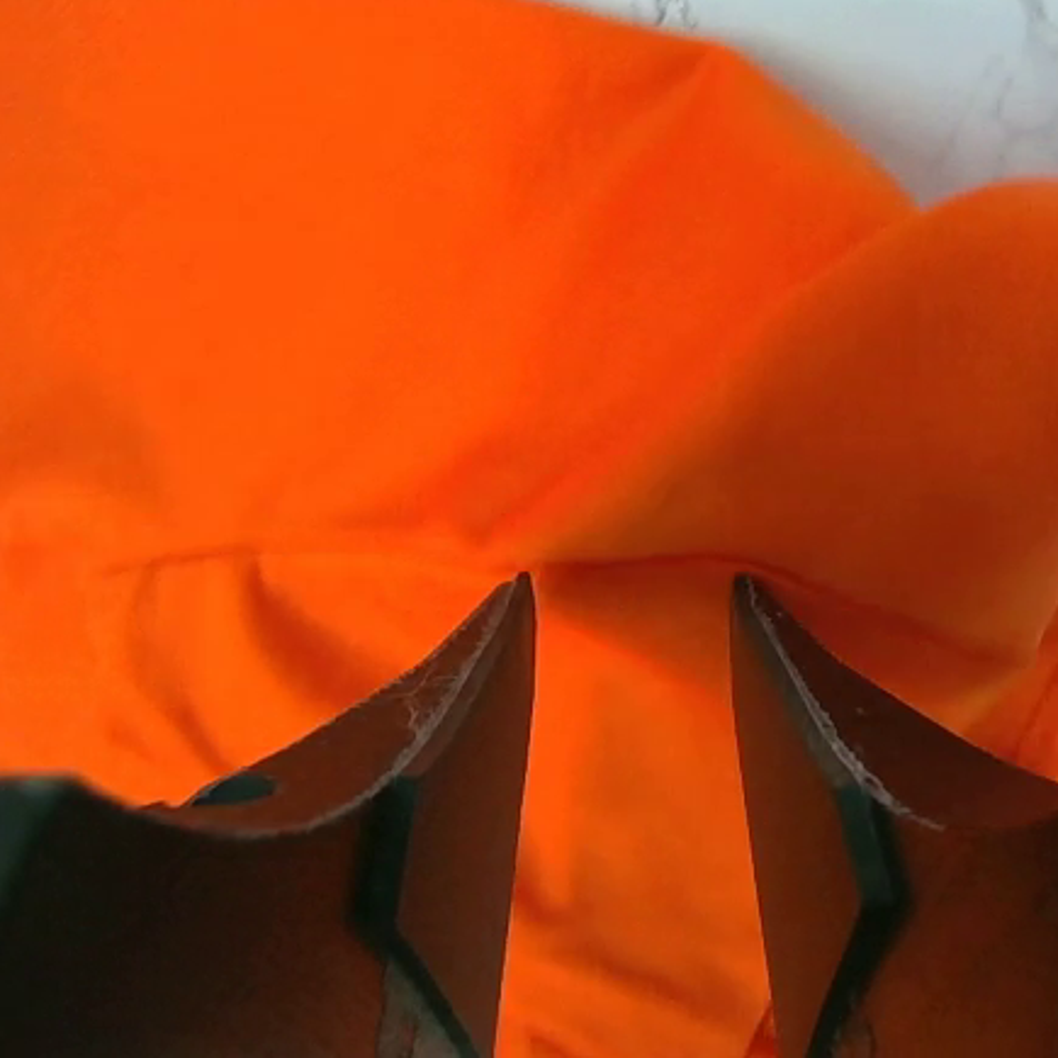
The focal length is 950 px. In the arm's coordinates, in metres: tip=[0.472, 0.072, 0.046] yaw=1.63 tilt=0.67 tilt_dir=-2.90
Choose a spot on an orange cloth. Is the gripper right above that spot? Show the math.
Orange cloth: pixel (331, 285)
Spot straight below the gripper: (644, 578)
Offset right in the picture: about -0.060 m
Offset up in the picture: about 0.050 m
Picture right, in the arm's axes = (cos(yaw), sin(yaw)) = (cos(1.63), sin(1.63)) = (-0.059, 0.998)
Picture up, in the arm's axes = (-sin(yaw), cos(yaw)) = (-0.998, -0.059)
Move = offset right * picture right + offset up * picture up = -0.060 * (-0.059, 0.998) + 0.050 * (-0.998, -0.059) = (-0.046, -0.063) m
New position = tip + move = (0.472, 0.072) + (-0.046, -0.063) = (0.426, 0.009) m
Distance to move = sqrt((-0.046)^2 + (-0.063)^2) = 0.078 m
Lined up (within 0.02 m)? 0.078 >= 0.02, so no
